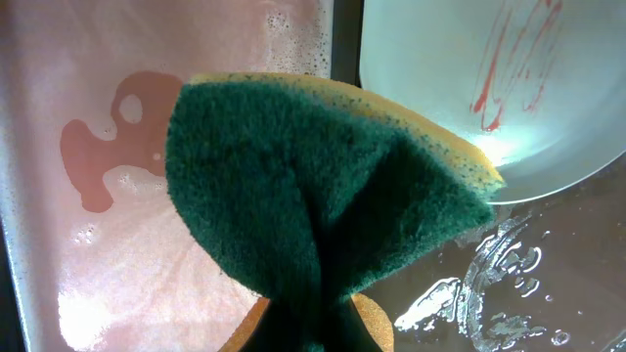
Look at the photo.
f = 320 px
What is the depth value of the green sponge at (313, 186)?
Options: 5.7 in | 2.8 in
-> 2.8 in
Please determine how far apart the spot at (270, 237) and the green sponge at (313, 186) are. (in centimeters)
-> 1.5 cm.
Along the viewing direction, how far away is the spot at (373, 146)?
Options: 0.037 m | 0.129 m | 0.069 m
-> 0.069 m
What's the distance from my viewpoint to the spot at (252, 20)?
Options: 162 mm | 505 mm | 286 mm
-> 162 mm
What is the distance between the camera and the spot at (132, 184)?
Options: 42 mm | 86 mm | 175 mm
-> 175 mm
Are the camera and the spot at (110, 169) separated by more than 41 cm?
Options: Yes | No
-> No
